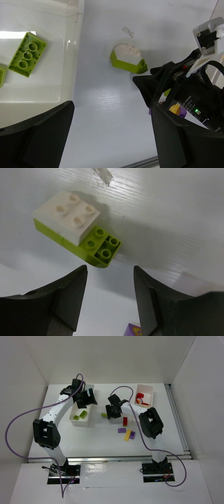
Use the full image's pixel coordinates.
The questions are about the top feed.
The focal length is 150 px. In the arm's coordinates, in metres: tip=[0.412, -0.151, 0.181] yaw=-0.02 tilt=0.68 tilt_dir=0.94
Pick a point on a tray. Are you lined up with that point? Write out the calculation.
Tray: pixel (45, 91)
Where the gripper would land if it went straight down: (78, 71)
Gap right in the image ≈ -0.066 m
Gap up in the image ≈ -0.032 m
Image right, in the arm's axes = (cos(yaw), sin(yaw)) = (cos(-0.02), sin(-0.02)) = (1.000, -0.020)
Image up, in the arm's axes = (-sin(yaw), cos(yaw)) = (0.020, 1.000)
Move = gap right × image right + gap up × image up = -0.066 × (1.000, -0.020) + (-0.032) × (0.020, 1.000) = (-0.067, -0.031) m
New position = tip + move = (0.412, -0.151) + (-0.067, -0.031) = (0.345, -0.182) m
Length of the move = √((-0.067)² + (-0.031)²) = 0.074 m
Lined up (within 0.02 m)? 0.074 ≥ 0.02, so no
